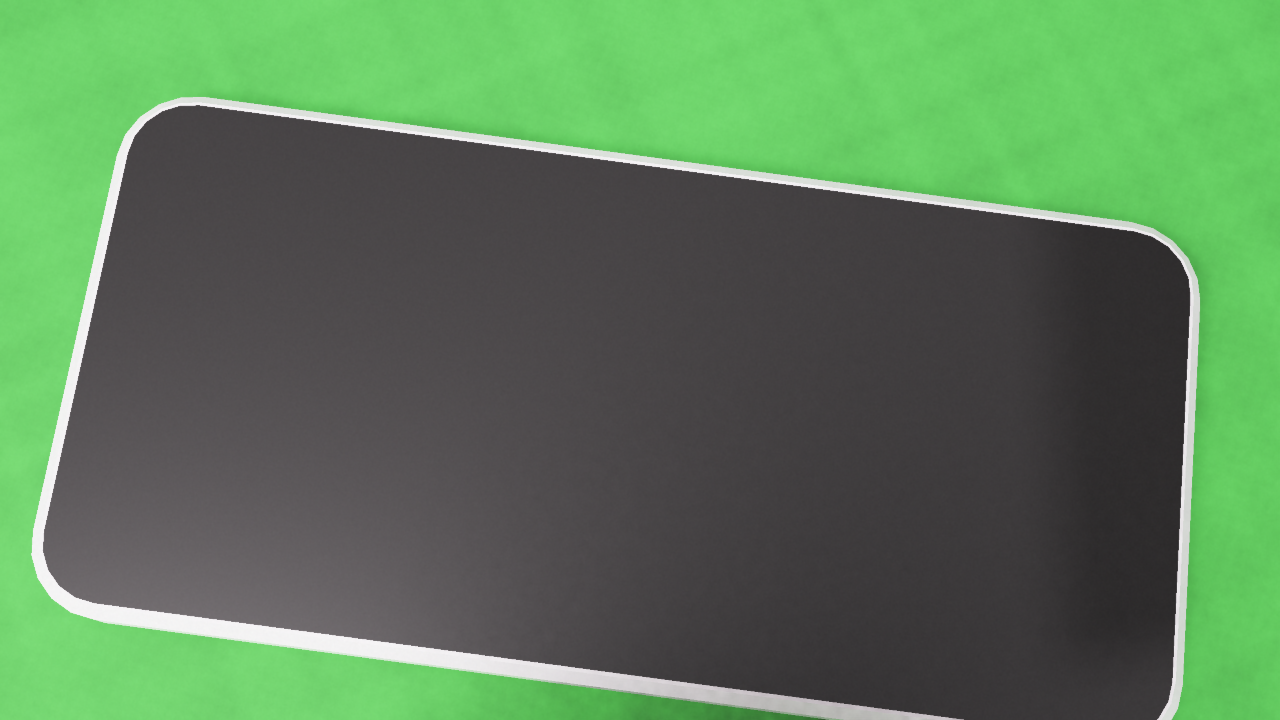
Can you tell how far the surface at (716, 551) is from the camera?
Options: 22.1 cm | 11.9 cm
22.1 cm
What's the range from the camera to the phone at (627, 423)?
Options: 40.4 cm | 22.5 cm | 7.0 cm | 12.5 cm
22.5 cm
distance from the surface at (281, 535) to the phone at (627, 423)?
Options: 4.9 cm | 2.4 cm | 1.2 cm | 0.6 cm
4.9 cm
Work out how far the surface at (254, 256) is from the camera's viewpoint.
Options: 85.1 cm | 22.9 cm | 44.1 cm
22.9 cm
How far does the surface at (453, 381) lie from the point of view of this shot?
Options: 38.2 cm | 13.3 cm | 22.5 cm
22.5 cm
What's the camera's distance to the surface at (281, 535)?
Options: 11.8 cm | 21.9 cm
21.9 cm
I'm checking: the surface at (398, 397) further than 9 cm from the camera?
Options: Yes | No
Yes
